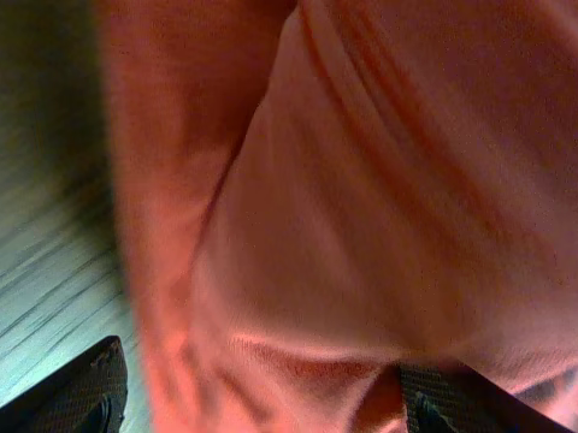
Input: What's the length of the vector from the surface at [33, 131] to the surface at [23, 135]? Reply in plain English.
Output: The vector from the surface at [33, 131] to the surface at [23, 135] has a length of 0.2 cm.
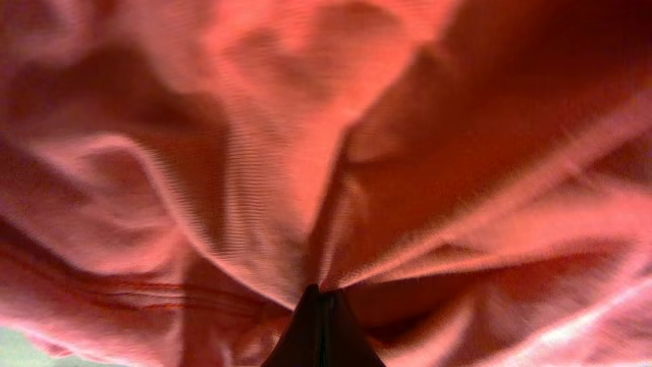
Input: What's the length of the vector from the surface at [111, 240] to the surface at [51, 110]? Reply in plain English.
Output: The vector from the surface at [111, 240] to the surface at [51, 110] has a length of 4.0 cm.
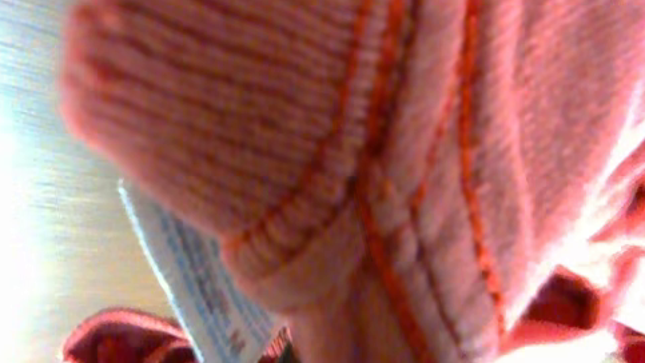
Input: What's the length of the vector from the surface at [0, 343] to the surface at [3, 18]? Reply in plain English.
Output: The vector from the surface at [0, 343] to the surface at [3, 18] has a length of 15.9 cm.
